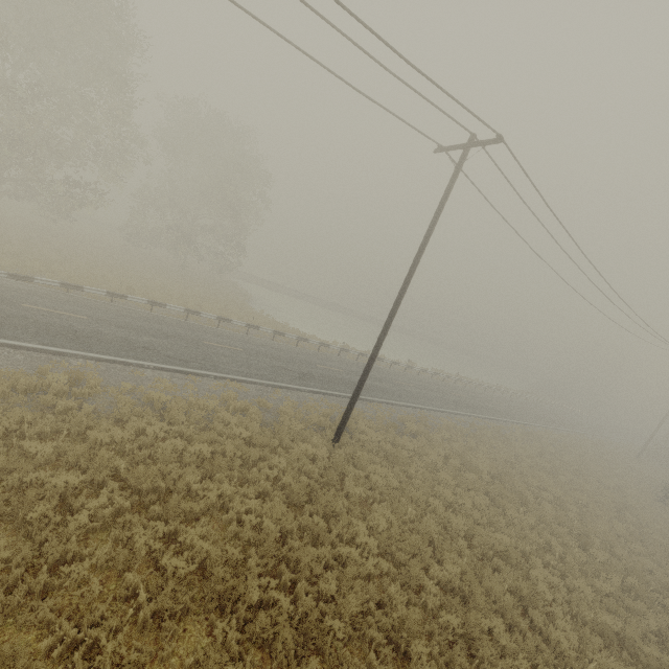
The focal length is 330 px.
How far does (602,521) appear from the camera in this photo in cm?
1628

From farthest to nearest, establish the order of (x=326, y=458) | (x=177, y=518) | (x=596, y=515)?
(x=596, y=515) > (x=326, y=458) > (x=177, y=518)

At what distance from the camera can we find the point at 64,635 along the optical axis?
4957 millimetres

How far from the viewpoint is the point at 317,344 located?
2603 cm

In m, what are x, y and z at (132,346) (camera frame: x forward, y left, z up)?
(14.30, 8.65, -0.51)

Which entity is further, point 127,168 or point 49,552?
point 127,168

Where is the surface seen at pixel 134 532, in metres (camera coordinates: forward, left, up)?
(6.67, 3.99, -3.95)

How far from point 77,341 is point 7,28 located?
1859 centimetres

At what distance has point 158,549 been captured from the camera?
657cm

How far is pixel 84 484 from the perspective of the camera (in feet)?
23.8

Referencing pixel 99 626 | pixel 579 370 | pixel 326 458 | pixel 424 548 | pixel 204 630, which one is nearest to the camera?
pixel 99 626

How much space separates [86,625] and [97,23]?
96.0ft

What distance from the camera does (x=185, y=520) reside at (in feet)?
25.6

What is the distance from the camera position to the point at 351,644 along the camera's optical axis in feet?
21.6

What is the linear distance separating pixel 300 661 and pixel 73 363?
11430 millimetres

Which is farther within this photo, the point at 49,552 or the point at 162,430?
the point at 162,430

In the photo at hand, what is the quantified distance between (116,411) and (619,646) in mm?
15306

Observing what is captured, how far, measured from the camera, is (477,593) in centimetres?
866

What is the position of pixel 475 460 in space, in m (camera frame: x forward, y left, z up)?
(17.17, -7.22, -6.47)

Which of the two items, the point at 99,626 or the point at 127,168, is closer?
the point at 99,626

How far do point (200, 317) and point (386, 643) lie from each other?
2044cm
